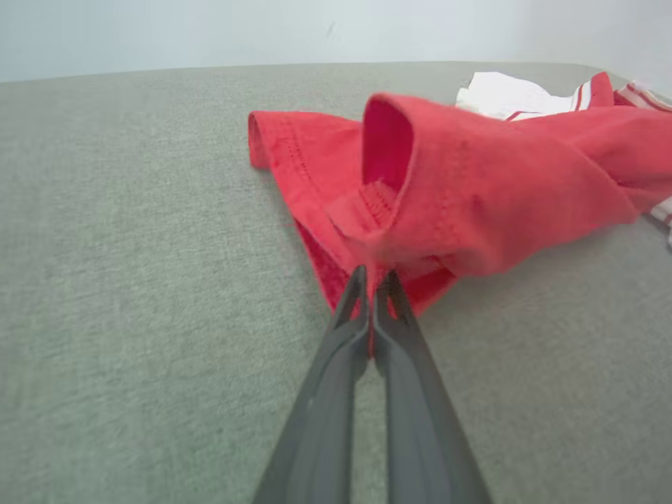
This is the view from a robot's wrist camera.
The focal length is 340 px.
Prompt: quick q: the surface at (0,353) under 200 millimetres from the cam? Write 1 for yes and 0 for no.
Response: 1

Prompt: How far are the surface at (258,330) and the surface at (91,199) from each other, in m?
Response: 0.118 metres.

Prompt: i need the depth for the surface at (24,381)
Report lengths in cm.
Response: 12.0 centimetres.

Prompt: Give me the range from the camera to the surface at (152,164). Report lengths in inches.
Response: 8.0 inches.

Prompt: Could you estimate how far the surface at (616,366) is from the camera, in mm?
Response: 136 millimetres.

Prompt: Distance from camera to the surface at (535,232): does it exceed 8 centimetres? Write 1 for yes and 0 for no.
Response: 1

